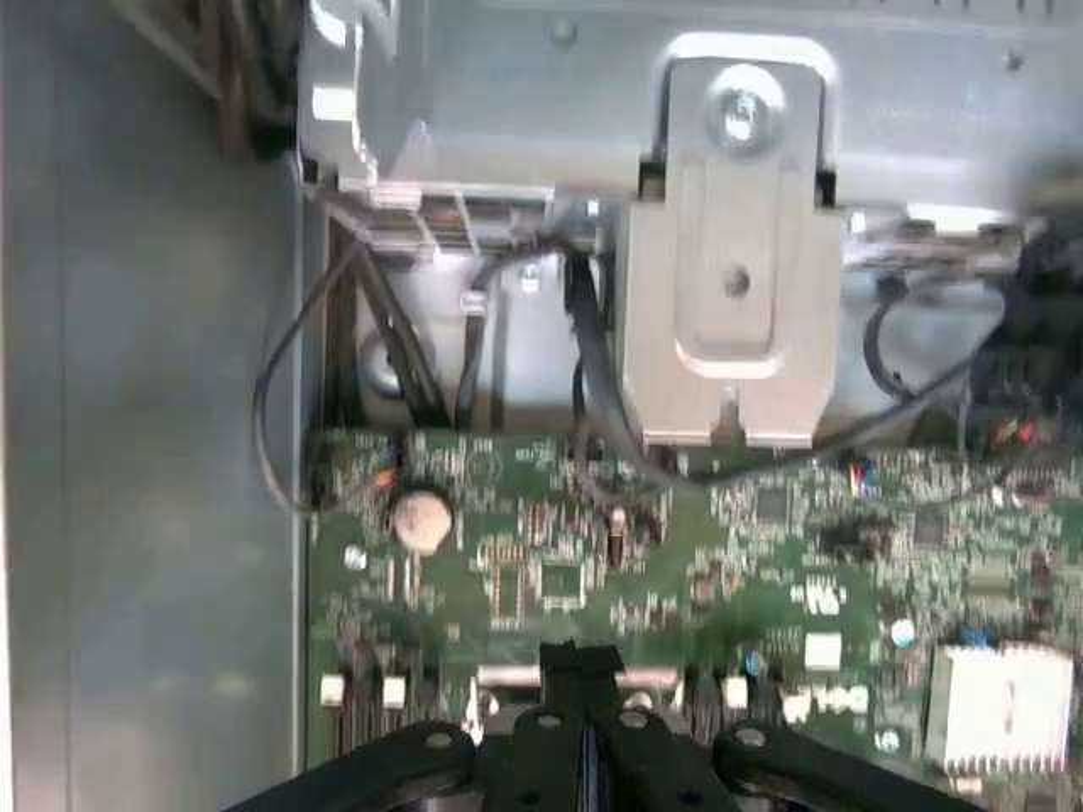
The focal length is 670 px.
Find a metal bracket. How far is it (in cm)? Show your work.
Position in the image: (735, 257)
Endpoints: (725, 407), (744, 60)
Size in the image = √((744 - 725)² + (407 - 60)²) = 348 px
Actual size ≈ 7.5 cm
Depth = focal length × actual size / size in the image = 670 × 7.5 / 348 = 14.4 cm
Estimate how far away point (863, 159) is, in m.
0.146
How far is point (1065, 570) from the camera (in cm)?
24.6
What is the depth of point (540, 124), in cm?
13.9
